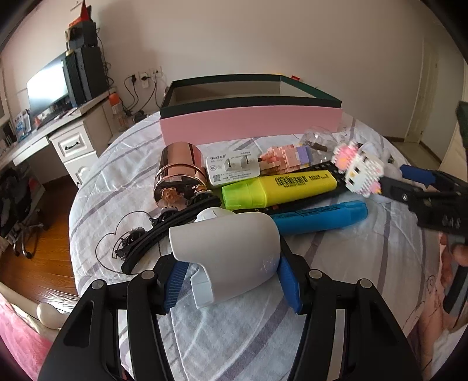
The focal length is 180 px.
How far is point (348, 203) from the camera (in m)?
0.12
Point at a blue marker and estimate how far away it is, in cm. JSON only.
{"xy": [342, 214], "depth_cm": 11.7}
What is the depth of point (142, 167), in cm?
19.7
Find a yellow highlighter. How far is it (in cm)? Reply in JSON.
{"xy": [263, 191], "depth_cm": 12.9}
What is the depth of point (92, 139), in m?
0.73
